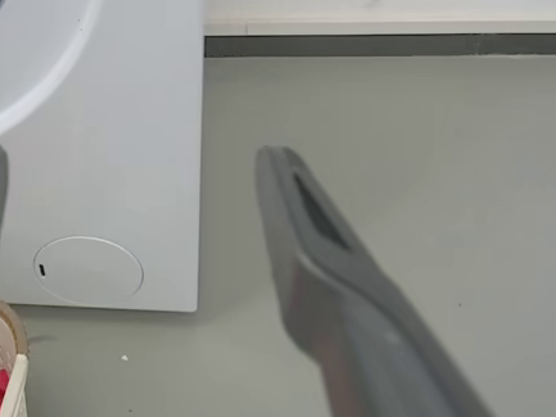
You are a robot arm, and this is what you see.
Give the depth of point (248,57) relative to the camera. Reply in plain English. As far as I can tell, point (248,57) is 1155 mm from the camera.
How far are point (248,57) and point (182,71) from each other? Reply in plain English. Measured point to point, point (248,57) and point (182,71) are 690 mm apart.
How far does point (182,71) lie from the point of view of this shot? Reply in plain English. Point (182,71) appears at a camera distance of 487 mm.
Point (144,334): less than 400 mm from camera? no
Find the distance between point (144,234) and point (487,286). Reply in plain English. The estimated distance from point (487,286) to point (144,234) is 419 mm.
